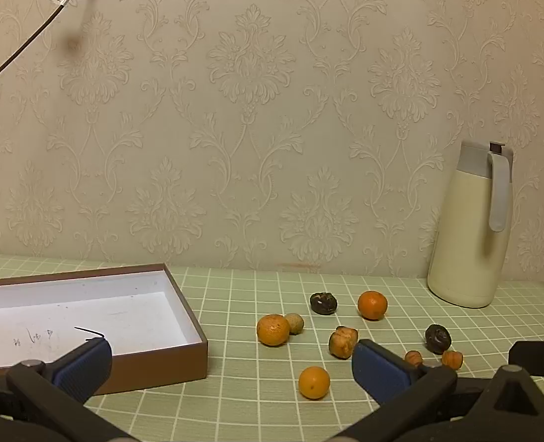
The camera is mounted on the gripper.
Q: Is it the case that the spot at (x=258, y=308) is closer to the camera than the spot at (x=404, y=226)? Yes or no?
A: Yes.
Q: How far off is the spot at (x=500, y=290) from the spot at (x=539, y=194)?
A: 24.0 cm.
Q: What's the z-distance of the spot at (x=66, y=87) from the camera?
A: 54.9 cm.
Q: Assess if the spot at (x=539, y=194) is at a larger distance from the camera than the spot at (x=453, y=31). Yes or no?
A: Yes.
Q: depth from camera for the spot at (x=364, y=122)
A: 60.9 cm.
